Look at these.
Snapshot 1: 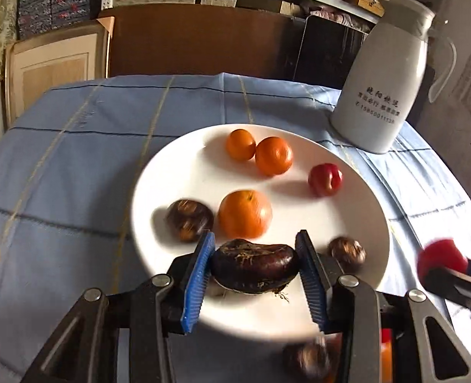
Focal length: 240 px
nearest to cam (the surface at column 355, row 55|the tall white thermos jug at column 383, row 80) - the tall white thermos jug at column 383, row 80
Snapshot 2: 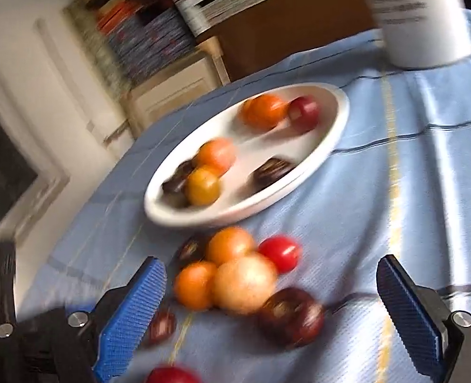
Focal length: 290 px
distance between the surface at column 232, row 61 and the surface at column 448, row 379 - 1.359 metres
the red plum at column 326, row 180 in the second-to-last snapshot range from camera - 0.246 metres
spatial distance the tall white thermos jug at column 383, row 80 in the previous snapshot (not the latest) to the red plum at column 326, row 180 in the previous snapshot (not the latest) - 0.224 metres
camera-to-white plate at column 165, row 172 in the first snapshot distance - 0.234 metres
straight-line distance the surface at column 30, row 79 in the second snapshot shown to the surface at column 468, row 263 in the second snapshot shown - 1.663 metres
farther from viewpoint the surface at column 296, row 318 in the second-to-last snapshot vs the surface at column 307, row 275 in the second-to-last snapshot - the surface at column 296, row 318 in the second-to-last snapshot
